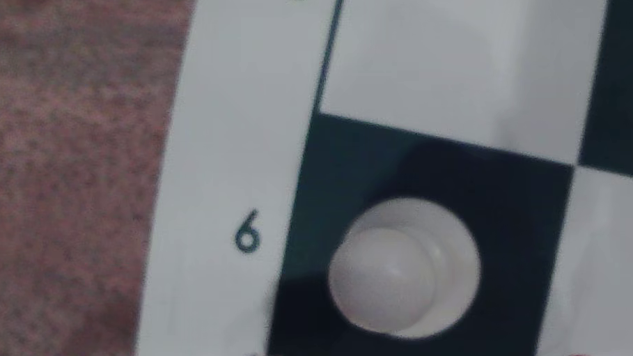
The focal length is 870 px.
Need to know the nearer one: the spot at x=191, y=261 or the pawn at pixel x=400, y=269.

The pawn at pixel x=400, y=269, it seems.

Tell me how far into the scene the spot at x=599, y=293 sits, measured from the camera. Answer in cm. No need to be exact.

About 11 cm from the camera.

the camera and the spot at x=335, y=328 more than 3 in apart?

yes

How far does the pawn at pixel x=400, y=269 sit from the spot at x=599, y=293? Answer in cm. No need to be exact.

3 cm or so.

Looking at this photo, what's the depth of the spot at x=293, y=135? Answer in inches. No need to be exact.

Its depth is about 5 in.

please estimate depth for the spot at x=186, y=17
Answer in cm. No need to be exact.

That's 13 cm.

